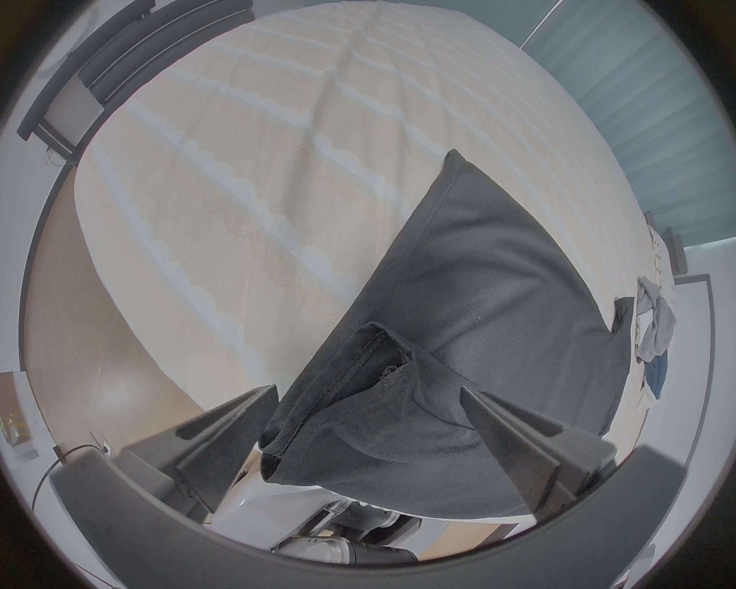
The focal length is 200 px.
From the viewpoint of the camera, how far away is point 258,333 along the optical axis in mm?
118

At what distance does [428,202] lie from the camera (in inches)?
5.63

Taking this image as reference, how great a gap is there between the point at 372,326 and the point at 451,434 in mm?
111

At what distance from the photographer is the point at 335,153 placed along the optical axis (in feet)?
0.448

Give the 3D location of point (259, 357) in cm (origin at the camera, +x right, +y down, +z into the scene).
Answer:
(-7.0, 4.1, 11.7)

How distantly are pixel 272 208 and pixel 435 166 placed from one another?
0.456ft

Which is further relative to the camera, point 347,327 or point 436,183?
point 436,183

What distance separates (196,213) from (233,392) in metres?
0.134

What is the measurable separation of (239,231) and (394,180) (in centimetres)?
12.1

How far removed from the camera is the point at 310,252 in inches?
5.07

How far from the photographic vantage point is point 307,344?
4.90 inches

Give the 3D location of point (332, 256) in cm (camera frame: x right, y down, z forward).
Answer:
(-2.3, -2.5, 13.2)

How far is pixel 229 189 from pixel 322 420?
0.573 ft

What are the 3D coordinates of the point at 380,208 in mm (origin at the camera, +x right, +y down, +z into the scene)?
(10, -64, 140)

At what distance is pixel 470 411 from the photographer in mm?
80

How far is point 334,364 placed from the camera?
0.118 m

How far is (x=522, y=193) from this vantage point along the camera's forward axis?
6.71 inches

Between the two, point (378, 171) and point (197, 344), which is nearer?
point (197, 344)

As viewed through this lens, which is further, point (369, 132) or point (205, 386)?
point (369, 132)

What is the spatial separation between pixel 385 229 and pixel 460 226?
0.061 meters

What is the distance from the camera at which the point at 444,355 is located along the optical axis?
0.438 feet
